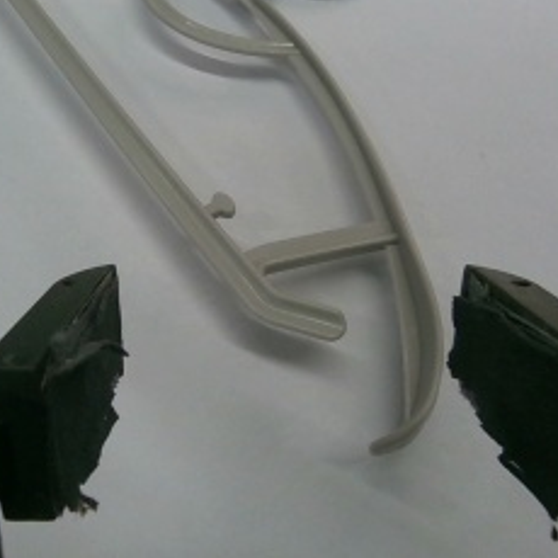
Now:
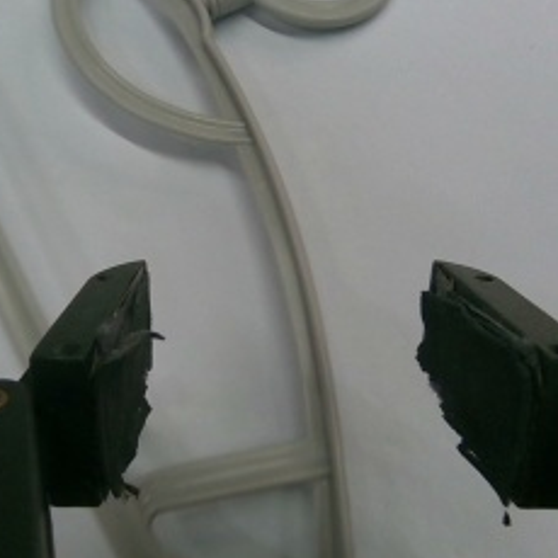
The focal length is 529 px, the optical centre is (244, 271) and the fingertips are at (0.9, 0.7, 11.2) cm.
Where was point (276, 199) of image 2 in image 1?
[325, 88]
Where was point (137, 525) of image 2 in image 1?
[249, 282]
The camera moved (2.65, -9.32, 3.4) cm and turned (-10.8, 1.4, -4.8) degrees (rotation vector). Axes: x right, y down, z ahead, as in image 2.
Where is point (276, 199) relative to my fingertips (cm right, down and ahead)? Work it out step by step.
In image 1: (325, 88)
Lens distortion: small
With the camera's turn undone = (325, 88) rotated by (10.8, -1.4, 4.8) degrees = (339, -24)
Disparity in y = -24 - 199 = -223 px
Pixels from centre = -24 - 271 = -295 px
Depth = (focal length * move down - pixels from centre * move ahead) / disparity = (529 * (-9.32) - (-295) * 3.4) / (-223) = (-4930.28 - (-1003)) / (-223) = -3927.28 / (-223) = 17.6 cm
Right of the camera = (x - centre x) * depth / focal length = (276 - 244) * 17.6 / 529 = 1.1 cm
Down from the camera = (y - centre y) * depth / focal length = (199 - 271) * 17.6 / 529 = -2.4 cm
From the fingertips = (right, down, depth) - fingertips = (1.1, -2.4, 17.6) - (0.9, 0.7, 11.2) = (0.2, -3.1, 6.4) cm
Would the fingertips close on that exact spot? no
